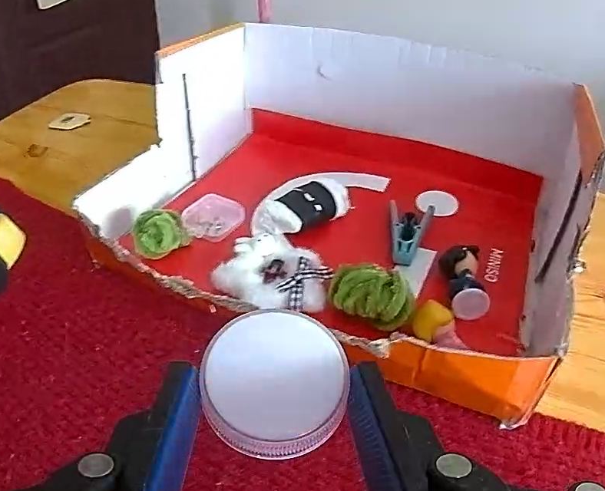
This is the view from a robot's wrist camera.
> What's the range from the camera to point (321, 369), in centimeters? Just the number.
11.7
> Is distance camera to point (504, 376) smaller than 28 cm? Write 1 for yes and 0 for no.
1
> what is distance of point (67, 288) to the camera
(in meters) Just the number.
0.274
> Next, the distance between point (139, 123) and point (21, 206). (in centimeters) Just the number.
17.6
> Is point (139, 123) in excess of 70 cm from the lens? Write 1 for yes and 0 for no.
0
